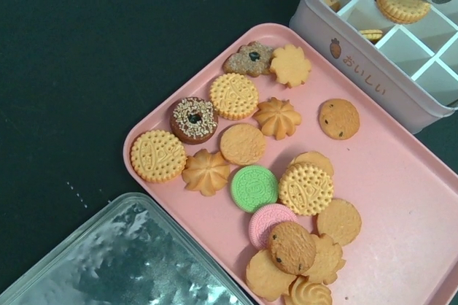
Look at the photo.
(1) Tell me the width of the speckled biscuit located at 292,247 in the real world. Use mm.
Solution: Roughly 40 mm.
